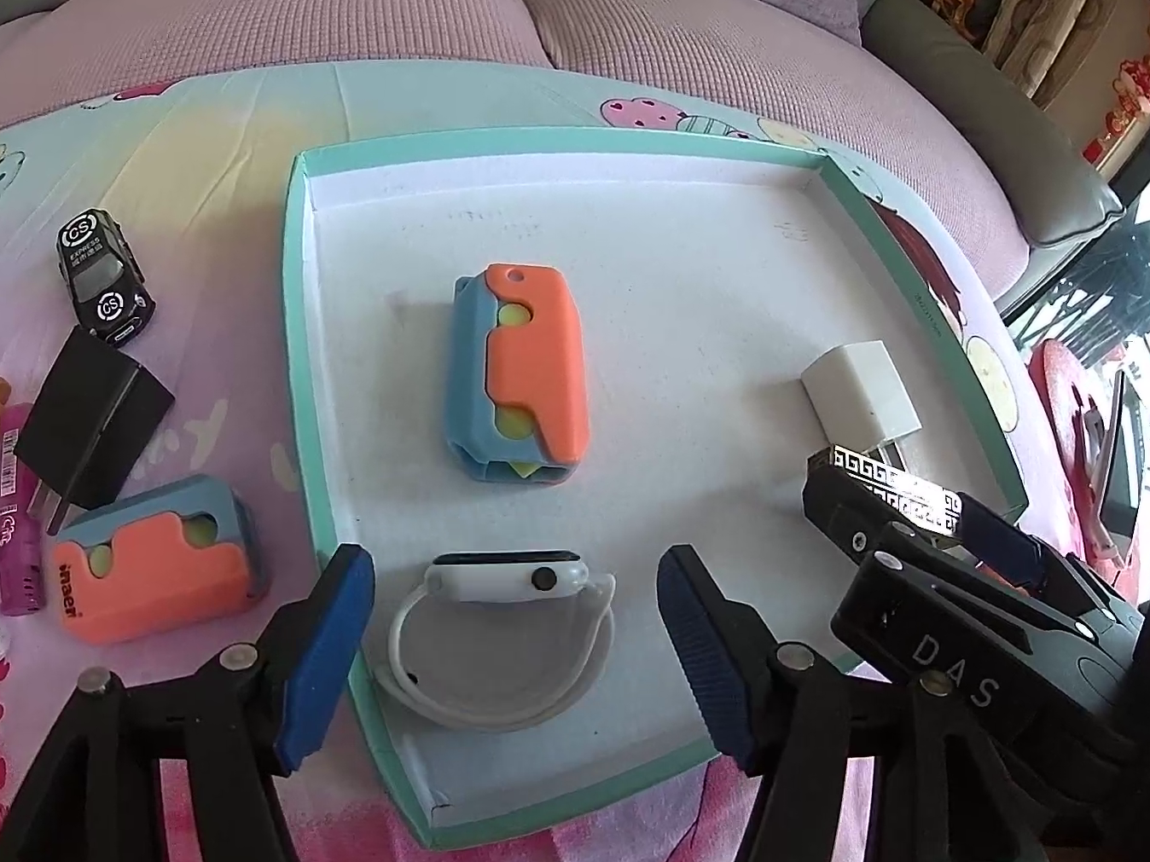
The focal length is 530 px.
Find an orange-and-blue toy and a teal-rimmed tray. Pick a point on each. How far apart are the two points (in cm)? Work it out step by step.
Orange-and-blue toy: pixel (523, 378), depth ≈ 15.2 cm
Teal-rimmed tray: pixel (297, 344), depth ≈ 14.0 cm
Offset in the image plane ≈ 6.5 cm
Depth offset = 15.2 − 14.0 = 1.2 cm
Distance = √(offset in the image plane² + depth offset²) = √(6.5² + 1.2²) = 6.6 cm
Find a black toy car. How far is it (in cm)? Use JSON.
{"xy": [101, 277], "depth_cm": 14.8}
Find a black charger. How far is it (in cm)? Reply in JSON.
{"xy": [91, 430], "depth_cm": 12.3}
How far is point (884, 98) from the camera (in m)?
0.447
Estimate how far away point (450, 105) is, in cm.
24.5
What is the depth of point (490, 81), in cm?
26.4
